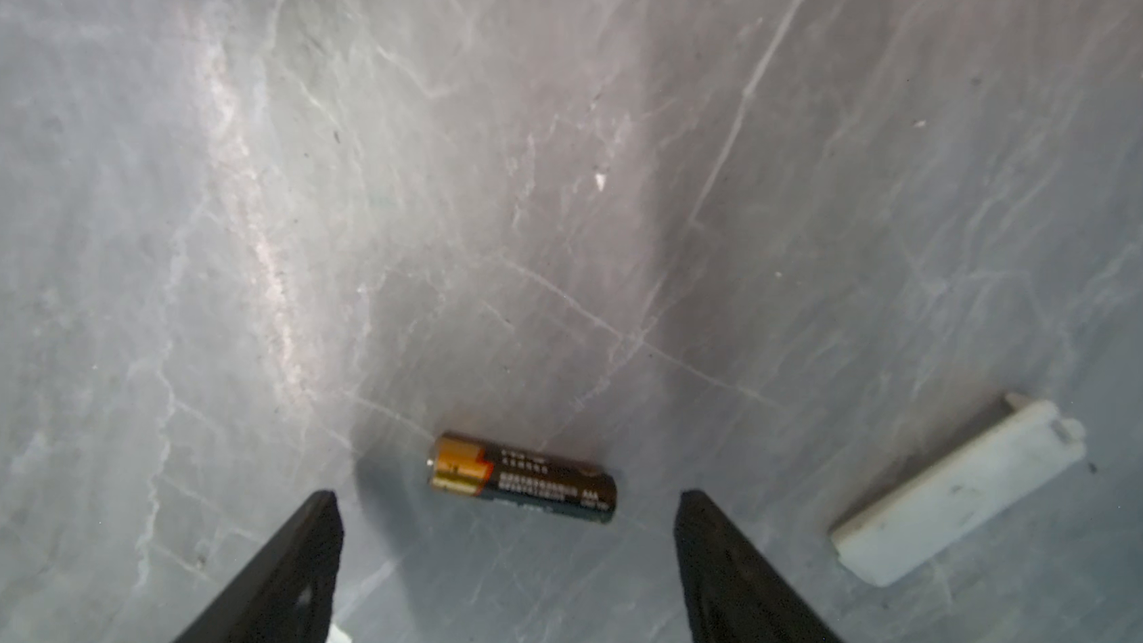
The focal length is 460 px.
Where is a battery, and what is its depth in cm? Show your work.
Position in the image: (479, 468)
Endpoints: (431, 457), (616, 499)
Size in the image = sqrt((616 - 431)^2 + (499 - 457)^2) = 190 px
True size: about 4.3 cm
Depth = focal length * true size / size in the image = 460 * 4.3 / 190 = 10.4 cm
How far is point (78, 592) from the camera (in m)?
0.107
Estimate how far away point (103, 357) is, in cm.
9.4
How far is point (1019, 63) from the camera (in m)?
0.096
